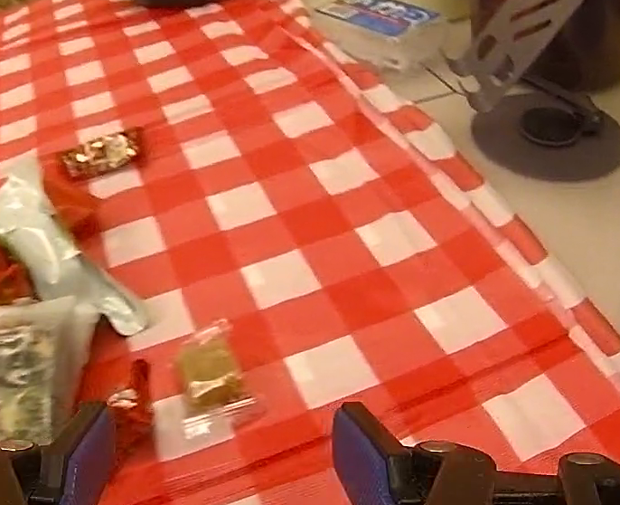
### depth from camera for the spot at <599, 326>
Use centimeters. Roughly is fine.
Roughly 25 cm.

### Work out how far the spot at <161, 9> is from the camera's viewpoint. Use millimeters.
Roughly 560 mm.

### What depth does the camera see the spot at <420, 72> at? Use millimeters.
Roughly 423 mm.

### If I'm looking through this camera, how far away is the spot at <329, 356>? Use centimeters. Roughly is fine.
Roughly 26 cm.

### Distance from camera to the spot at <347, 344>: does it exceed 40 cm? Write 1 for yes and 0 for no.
0

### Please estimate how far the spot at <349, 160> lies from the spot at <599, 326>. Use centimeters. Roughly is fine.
Roughly 16 cm.

